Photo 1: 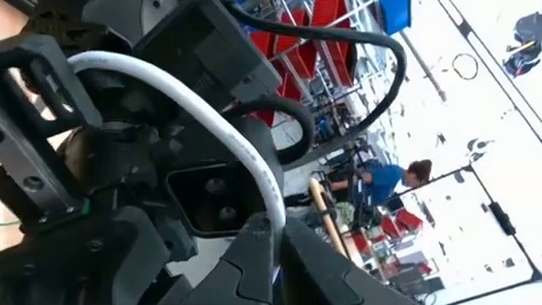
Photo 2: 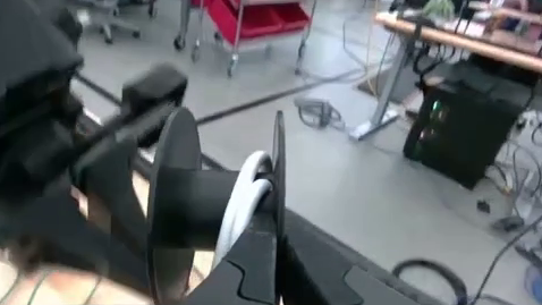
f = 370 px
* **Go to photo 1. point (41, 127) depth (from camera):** 11.5 cm
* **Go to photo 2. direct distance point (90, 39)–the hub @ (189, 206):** 361.8 cm
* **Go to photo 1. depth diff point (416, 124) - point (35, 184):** 344.7 cm
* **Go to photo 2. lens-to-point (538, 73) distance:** 196.2 cm
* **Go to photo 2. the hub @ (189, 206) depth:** 11.7 cm
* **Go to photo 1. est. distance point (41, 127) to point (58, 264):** 4.7 cm
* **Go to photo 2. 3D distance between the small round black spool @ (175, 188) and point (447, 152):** 239.8 cm
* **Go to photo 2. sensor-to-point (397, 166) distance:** 229.9 cm
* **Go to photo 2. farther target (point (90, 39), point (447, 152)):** point (90, 39)
